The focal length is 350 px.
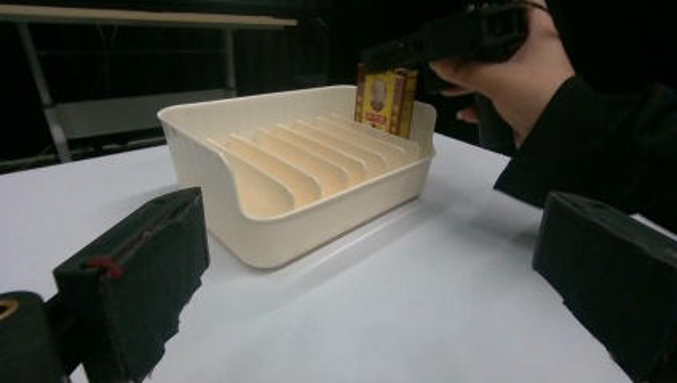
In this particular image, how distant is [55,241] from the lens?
0.265 m

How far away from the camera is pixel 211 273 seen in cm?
24.7

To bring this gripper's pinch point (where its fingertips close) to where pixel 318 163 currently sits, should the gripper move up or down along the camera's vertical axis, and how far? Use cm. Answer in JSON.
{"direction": "up", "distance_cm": 3.1}

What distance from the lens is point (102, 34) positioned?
1522mm

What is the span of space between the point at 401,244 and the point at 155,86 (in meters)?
1.885

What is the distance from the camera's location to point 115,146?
193.9 cm

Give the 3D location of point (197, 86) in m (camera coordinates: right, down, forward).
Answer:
(-0.793, -0.589, 1.936)

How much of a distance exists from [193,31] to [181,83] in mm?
280

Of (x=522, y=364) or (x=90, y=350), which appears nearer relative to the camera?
(x=90, y=350)

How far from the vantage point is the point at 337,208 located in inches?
10.50

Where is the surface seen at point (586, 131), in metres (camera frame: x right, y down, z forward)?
(0.162, -0.039, 0.224)

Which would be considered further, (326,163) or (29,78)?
(29,78)

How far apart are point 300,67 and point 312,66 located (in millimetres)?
121

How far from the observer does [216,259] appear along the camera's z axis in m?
0.261

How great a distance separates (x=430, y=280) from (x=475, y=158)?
0.288 meters

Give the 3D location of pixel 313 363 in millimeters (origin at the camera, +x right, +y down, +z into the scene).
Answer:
(-14, 95, 192)

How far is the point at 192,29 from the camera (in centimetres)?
176.3

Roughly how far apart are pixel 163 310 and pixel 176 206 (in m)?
0.022

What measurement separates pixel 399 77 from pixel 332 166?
4.88 inches

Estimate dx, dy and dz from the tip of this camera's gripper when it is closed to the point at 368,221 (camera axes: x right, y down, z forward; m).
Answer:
(0.018, 0.020, 0.212)

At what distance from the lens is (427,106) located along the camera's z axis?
1.169ft

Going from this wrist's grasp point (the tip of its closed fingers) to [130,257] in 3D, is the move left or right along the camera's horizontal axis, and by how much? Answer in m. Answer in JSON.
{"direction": "left", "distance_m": 0.045}

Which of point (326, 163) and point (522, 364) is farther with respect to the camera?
point (326, 163)

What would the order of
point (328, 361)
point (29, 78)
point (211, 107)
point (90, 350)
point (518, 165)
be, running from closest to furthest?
1. point (90, 350)
2. point (328, 361)
3. point (518, 165)
4. point (211, 107)
5. point (29, 78)

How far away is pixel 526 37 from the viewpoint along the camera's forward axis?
0.831ft

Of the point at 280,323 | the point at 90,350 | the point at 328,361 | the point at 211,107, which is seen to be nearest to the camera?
the point at 90,350

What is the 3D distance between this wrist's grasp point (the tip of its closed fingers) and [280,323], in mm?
132
